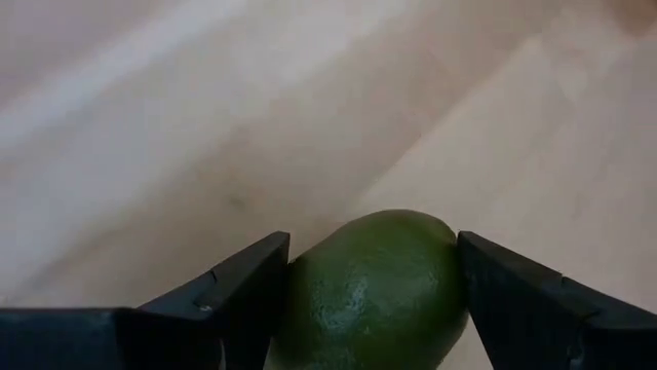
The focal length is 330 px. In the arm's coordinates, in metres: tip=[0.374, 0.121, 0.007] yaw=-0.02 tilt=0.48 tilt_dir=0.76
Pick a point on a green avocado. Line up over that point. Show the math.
Green avocado: pixel (371, 288)
Where the gripper would land: (362, 246)
Error right in the picture ~ -0.007 m, ignoring height (the point only appears right of the landing spot because of the viewpoint)
Error up in the picture ~ -0.007 m
Picture right, in the arm's axes = (cos(yaw), sin(yaw)) = (cos(-0.02), sin(-0.02)) = (1.000, -0.020)
Picture up, in the arm's axes = (-sin(yaw), cos(yaw)) = (0.020, 1.000)
Move = error right * picture right + error up * picture up = -0.007 * (1.000, -0.020) + (-0.007) * (0.020, 1.000) = (-0.007, -0.007) m
New position = tip + move = (0.374, 0.121) + (-0.007, -0.007) = (0.367, 0.114) m
Length of the move = sqrt((-0.007)**2 + (-0.007)**2) = 0.010 m
Lined up before moving (within 0.02 m)? 0.010 < 0.02, so yes
